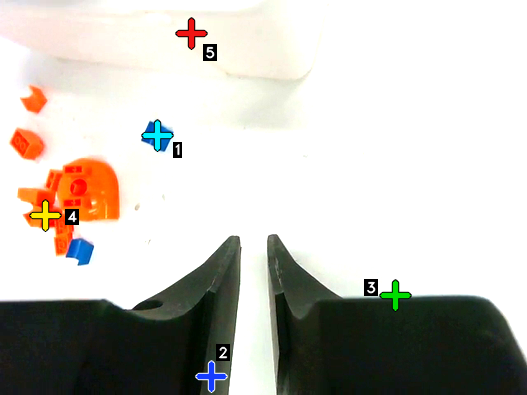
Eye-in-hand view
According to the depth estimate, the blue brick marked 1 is 22 cm from the camera.
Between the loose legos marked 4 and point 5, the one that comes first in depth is point 5.
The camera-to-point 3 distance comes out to 17 cm.
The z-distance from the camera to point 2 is 7 cm.
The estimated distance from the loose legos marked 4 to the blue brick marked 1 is 12 cm.
